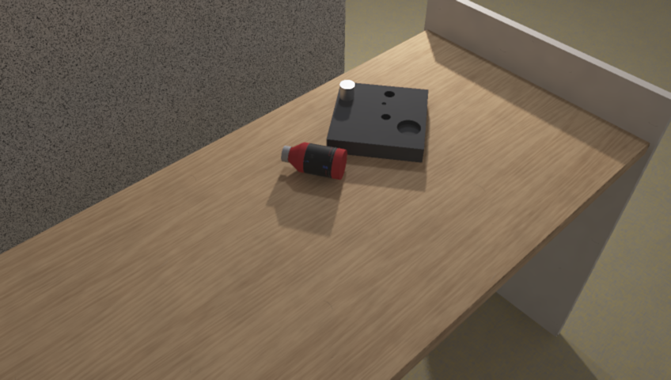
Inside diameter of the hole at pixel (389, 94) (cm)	2.2
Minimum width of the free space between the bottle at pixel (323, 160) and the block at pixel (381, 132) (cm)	2.6
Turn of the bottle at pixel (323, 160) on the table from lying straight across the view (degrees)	15
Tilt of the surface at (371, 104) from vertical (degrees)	90
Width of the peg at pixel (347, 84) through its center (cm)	3.0
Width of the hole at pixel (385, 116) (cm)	1.9
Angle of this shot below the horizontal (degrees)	45
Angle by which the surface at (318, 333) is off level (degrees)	0
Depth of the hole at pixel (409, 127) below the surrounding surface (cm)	1.1
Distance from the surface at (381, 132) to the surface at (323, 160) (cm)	14.6
